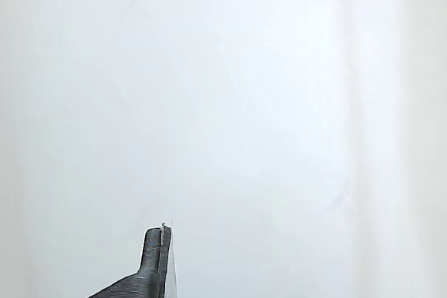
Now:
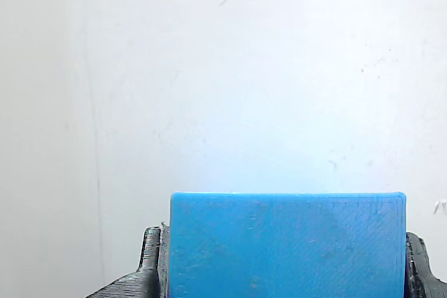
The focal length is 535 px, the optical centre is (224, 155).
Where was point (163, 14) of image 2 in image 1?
[87, 243]
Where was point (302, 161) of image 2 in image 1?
out of view
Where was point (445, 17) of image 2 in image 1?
[292, 253]
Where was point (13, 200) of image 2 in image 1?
out of view
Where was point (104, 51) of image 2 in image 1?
[50, 264]
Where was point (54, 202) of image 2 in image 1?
out of view
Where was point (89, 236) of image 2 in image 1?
out of view
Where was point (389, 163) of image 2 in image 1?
out of view
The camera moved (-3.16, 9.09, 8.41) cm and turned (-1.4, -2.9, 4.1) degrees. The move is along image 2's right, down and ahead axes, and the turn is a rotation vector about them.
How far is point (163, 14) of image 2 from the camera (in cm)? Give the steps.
In image 1: (87, 243)
Lens distortion: too large to triangulate
Estimated depth ≈ 17.6 cm
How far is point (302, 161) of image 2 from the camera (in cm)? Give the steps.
In image 1: out of view, so can't triangulate
Estimated depth ≈ 16.5 cm
